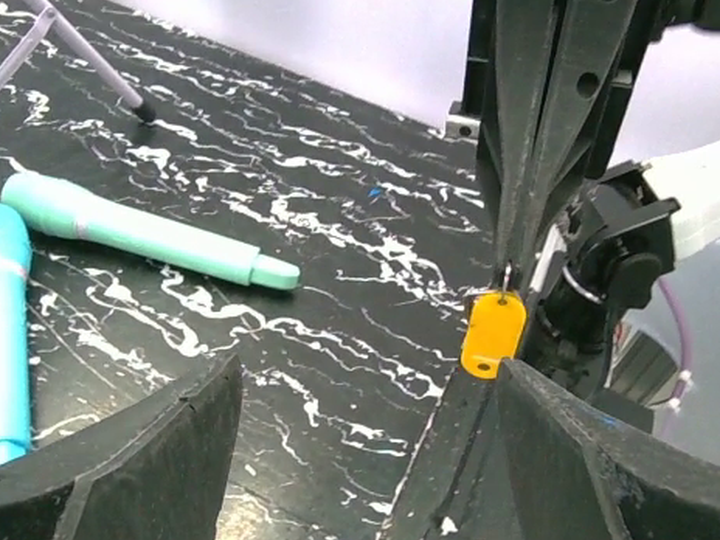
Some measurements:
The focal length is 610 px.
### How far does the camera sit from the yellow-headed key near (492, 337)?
The camera is 25.3 cm from the yellow-headed key near (492, 337).

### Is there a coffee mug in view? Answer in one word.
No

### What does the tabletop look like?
Black with white marble-like veins.

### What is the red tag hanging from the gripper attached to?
The tag is yellow-orange, and it hangs from a small metal ring.

